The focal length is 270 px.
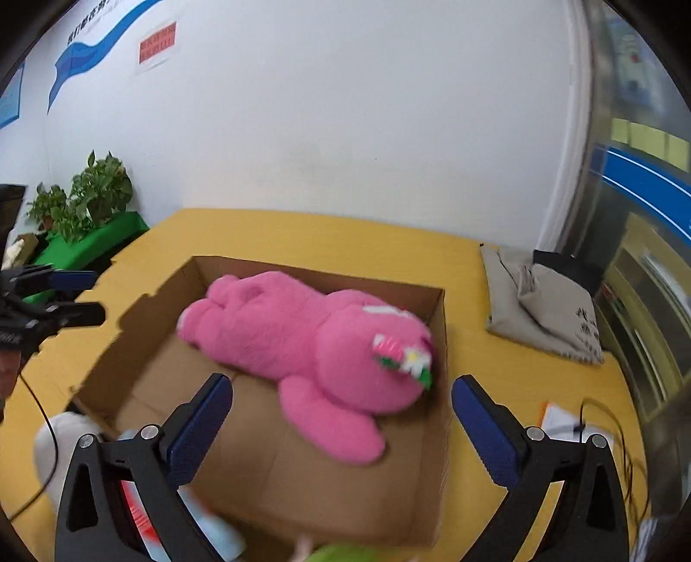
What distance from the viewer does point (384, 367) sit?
257mm

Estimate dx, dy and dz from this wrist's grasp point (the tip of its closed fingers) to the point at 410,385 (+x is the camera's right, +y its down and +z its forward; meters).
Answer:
(0.071, 0.055, 0.133)

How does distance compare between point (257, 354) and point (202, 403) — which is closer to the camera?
point (202, 403)

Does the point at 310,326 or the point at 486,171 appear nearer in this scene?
the point at 310,326

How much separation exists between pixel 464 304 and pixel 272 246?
1.542 feet

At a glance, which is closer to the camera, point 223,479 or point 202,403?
point 202,403

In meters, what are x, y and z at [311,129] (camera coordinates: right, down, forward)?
(-0.088, -0.473, 0.635)

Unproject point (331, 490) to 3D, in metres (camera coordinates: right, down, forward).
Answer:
(-0.012, 0.210, 0.236)

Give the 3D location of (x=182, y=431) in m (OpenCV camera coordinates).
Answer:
(-0.051, 0.043, 0.066)

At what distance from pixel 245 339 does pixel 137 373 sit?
0.748ft

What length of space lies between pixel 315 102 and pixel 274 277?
56.4cm

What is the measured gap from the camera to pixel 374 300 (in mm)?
356

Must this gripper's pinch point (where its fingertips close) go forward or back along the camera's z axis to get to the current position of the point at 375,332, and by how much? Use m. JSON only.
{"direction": "forward", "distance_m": 0.140}

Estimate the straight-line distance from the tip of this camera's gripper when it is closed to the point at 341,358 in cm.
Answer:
14.7

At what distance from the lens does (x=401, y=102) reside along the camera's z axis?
0.535 metres

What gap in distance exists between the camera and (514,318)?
41.9cm

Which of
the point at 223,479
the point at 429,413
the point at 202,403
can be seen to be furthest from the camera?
the point at 429,413

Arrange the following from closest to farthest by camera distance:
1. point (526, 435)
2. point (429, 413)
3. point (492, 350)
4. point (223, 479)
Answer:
point (526, 435)
point (223, 479)
point (429, 413)
point (492, 350)

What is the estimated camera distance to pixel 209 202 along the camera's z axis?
85.6 centimetres

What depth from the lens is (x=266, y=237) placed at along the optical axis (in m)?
0.679

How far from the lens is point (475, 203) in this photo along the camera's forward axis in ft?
2.154

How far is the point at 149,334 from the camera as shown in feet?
1.148

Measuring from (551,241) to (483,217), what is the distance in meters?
0.257

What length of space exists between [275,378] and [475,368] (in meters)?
0.301

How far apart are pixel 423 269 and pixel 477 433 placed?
53.3 centimetres

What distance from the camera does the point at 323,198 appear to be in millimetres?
765

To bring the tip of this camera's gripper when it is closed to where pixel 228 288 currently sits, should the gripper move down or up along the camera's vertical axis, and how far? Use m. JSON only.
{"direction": "up", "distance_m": 0.052}
